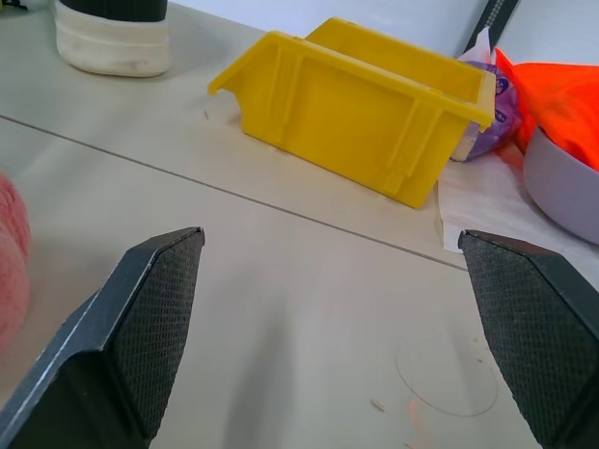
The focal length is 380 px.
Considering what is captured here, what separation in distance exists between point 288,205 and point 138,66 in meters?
0.19

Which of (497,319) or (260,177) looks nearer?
(497,319)

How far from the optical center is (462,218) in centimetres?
29.5

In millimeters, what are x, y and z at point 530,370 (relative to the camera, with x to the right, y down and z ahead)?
(43, 28, 71)

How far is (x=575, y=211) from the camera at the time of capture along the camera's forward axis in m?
0.27

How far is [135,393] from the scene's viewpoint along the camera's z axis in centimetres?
6.2

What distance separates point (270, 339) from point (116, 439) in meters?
0.11

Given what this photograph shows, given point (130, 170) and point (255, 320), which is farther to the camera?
point (130, 170)

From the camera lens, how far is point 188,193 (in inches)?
9.34

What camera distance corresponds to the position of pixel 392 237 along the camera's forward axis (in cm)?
25.4

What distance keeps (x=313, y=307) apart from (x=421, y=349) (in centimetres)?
5.6

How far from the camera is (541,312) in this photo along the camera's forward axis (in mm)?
69

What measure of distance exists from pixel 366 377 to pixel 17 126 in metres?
0.26

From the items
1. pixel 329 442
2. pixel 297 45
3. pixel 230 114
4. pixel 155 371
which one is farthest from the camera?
pixel 230 114

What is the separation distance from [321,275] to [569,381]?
0.15 metres

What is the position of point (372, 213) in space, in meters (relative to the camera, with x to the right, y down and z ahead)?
(0.052, -0.008, 0.270)

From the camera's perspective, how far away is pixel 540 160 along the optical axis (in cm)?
29.1

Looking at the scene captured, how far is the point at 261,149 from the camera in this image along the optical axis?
0.973 feet

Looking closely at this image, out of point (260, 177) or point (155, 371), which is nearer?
point (155, 371)

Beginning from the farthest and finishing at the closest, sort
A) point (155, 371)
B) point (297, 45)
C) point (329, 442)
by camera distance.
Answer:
point (297, 45) > point (329, 442) > point (155, 371)

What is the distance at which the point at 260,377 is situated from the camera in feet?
0.50

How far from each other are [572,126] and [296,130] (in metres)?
0.20

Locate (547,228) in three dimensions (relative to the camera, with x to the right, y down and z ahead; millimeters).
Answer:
(198, 3, 304)
